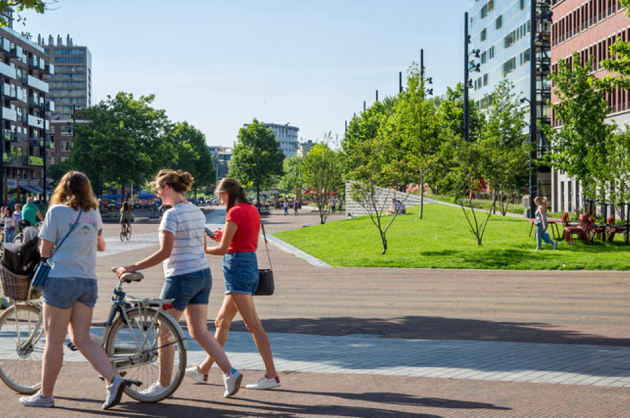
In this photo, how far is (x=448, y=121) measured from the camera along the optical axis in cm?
6438

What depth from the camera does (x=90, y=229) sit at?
6277 millimetres

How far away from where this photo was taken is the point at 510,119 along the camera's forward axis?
5783 centimetres

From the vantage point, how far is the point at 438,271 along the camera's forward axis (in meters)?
20.8

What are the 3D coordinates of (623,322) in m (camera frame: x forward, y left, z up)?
(11.55, -4.25, -1.56)

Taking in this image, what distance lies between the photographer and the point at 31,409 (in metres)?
6.45

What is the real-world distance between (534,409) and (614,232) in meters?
20.9

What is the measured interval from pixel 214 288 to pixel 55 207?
436 inches

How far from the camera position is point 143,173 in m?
73.0

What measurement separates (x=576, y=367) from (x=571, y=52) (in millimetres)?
52411

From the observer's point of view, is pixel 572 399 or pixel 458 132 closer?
pixel 572 399

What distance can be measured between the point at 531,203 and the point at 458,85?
34.8 metres

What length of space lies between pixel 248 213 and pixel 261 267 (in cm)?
1433

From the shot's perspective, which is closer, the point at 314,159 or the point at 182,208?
the point at 182,208

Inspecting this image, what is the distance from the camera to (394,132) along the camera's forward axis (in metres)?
48.6

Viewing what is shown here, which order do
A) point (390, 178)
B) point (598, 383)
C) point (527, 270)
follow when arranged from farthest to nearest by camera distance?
point (390, 178)
point (527, 270)
point (598, 383)

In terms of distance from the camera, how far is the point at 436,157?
109 feet

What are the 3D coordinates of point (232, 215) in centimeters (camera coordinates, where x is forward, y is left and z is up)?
(700, 69, -5)

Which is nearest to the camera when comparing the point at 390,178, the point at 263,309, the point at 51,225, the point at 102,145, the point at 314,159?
the point at 51,225

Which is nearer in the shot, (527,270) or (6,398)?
(6,398)

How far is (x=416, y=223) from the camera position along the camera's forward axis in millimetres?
35610

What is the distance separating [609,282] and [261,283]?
12.3 meters

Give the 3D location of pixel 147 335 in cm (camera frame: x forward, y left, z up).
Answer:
(660, 132, -99)
